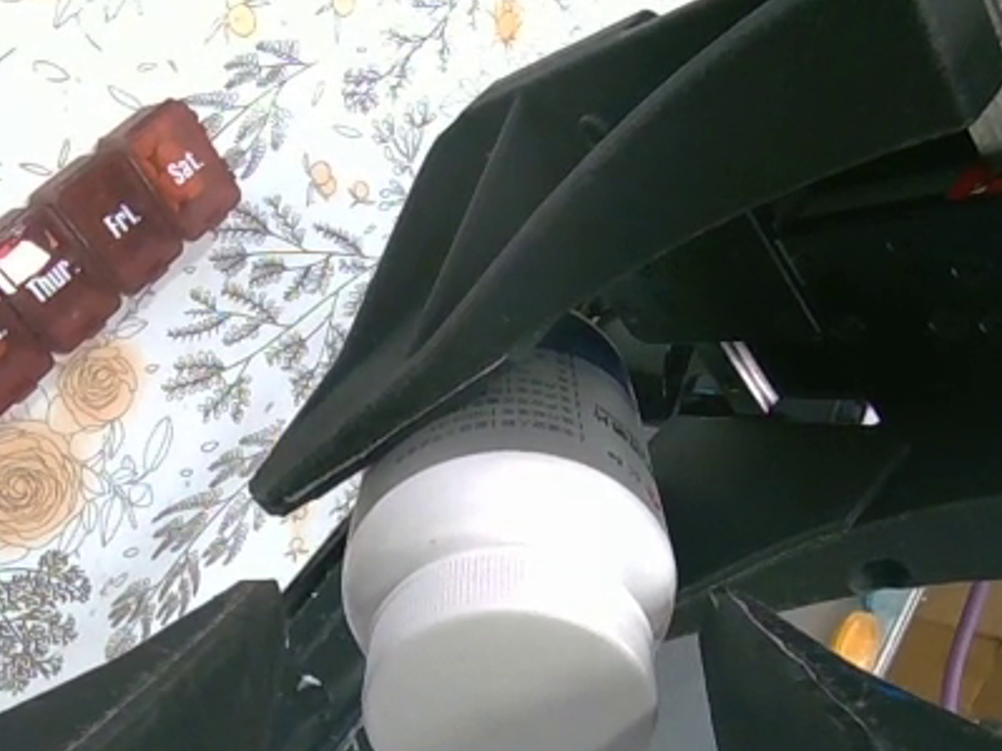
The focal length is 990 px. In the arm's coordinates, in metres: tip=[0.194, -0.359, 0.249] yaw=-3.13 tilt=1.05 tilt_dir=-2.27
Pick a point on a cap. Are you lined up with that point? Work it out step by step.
Cap: at (516, 631)
Spot straight below the gripper: (491, 607)
Error right in the picture ≈ -0.020 m (measured in the arm's xy plane; from this camera angle, the point appears right of the landing spot)
Error up in the picture ≈ 0.005 m (measured in the arm's xy plane; from this camera angle, the point appears below the landing spot)
Picture right, in the arm's axes = (cos(yaw), sin(yaw)) = (cos(-3.13), sin(-3.13)) = (-1.000, -0.012)
Picture up, in the arm's axes = (-sin(yaw), cos(yaw)) = (0.012, -1.000)
Move = error right · picture right + error up · picture up = -0.020 · (-1.000, -0.012) + 0.005 · (0.012, -1.000) = (0.020, -0.005) m
Goal = tip + move = (0.194, -0.359) + (0.020, -0.005) = (0.214, -0.364) m
Length of the move = √(0.020² + (-0.005)²) = 0.021 m
Lined up (within 0.02 m)? 0.021 ≥ 0.02, so no
